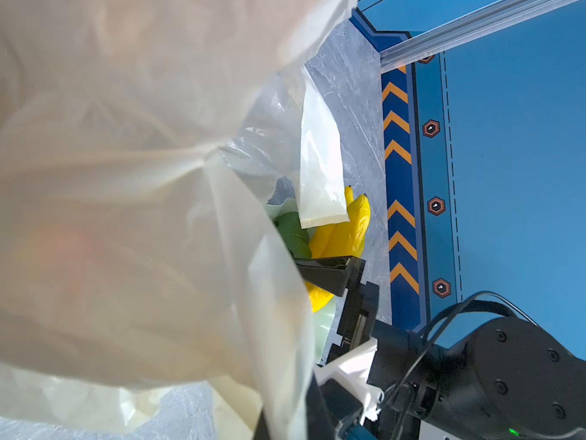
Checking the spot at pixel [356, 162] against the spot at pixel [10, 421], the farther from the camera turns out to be the spot at pixel [356, 162].
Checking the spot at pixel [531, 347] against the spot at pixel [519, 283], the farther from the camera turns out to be the spot at pixel [519, 283].
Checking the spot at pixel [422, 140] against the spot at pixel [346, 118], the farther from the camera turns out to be the spot at pixel [422, 140].
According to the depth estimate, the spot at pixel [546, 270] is 62.6 cm from the camera.
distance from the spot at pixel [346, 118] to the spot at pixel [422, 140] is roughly 28.8 cm
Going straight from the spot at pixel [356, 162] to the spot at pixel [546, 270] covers 45.4 cm.
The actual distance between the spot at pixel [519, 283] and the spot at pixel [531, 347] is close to 60.0 cm.
